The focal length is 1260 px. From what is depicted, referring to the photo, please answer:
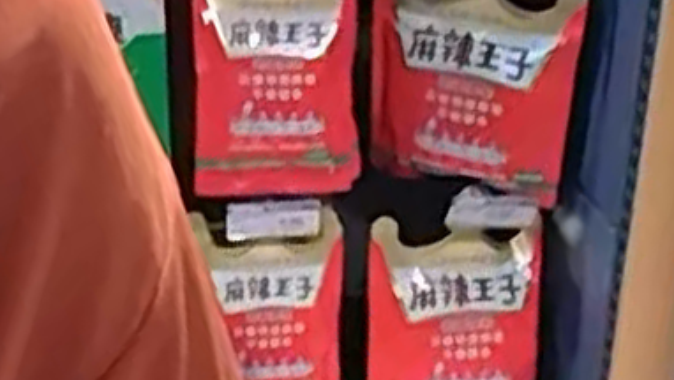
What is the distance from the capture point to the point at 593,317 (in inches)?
56.43

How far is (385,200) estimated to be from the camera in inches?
59.06

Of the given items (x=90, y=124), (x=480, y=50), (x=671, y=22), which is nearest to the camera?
(x=90, y=124)

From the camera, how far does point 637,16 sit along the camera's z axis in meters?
1.274

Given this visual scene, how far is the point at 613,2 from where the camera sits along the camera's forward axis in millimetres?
1318

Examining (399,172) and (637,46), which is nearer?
(637,46)

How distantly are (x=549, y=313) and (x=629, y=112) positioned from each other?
1.019 ft

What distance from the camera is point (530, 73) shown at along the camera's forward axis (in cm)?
138.1

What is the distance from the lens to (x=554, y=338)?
1.509 metres

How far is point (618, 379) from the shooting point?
1474 millimetres

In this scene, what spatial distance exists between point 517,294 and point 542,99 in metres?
0.256

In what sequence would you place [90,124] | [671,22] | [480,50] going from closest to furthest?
[90,124] → [671,22] → [480,50]

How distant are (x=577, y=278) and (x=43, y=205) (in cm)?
128.5

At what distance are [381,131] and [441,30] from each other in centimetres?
15.1

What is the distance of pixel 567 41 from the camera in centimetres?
134.5

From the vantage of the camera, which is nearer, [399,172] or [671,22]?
[671,22]

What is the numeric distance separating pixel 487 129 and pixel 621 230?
19.4 cm

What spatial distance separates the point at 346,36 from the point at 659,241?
41.1 centimetres

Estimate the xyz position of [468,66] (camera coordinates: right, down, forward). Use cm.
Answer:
(14.7, -13.8, 140.4)

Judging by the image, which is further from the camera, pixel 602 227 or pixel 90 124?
pixel 602 227

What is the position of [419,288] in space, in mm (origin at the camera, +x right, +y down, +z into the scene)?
(99, 119, 1509)

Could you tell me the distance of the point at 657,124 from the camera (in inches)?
50.52

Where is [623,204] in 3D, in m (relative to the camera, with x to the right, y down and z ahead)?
(0.309, 0.015, 1.344)
